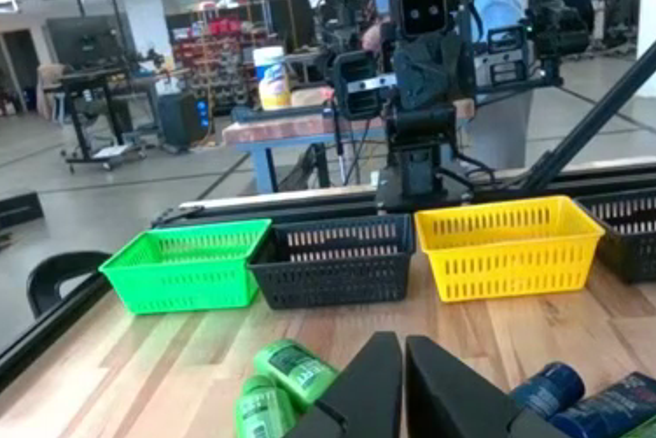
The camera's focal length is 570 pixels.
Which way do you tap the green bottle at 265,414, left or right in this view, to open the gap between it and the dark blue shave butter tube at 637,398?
left
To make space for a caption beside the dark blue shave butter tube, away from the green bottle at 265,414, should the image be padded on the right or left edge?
right
